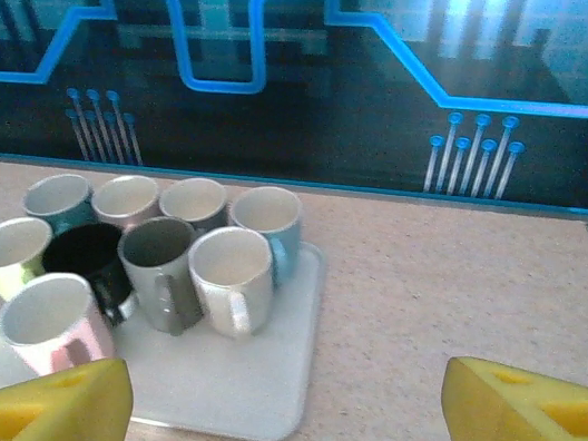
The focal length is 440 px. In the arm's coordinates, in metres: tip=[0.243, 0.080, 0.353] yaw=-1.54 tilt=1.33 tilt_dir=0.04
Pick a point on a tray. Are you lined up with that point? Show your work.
Tray: pixel (255, 403)
Spot straight below the gripper: below the picture
Offset right in the picture ≈ -0.038 m
Offset up in the picture ≈ 0.168 m
Picture right, in the arm's axes = (cos(yaw), sin(yaw)) = (cos(-1.54), sin(-1.54)) = (0.031, -1.000)
Picture up, in the arm's axes = (-sin(yaw), cos(yaw)) = (1.000, 0.031)
Move = offset right · picture right + offset up · picture up = -0.038 · (0.031, -1.000) + 0.168 · (1.000, 0.031) = (0.167, 0.043) m
Goal = tip + move = (0.243, 0.080) + (0.167, 0.043) = (0.410, 0.123) m
Distance to move = √(0.167² + 0.043²) = 0.172 m
Lined up (within 0.02 m)? 0.172 ≥ 0.02, so no
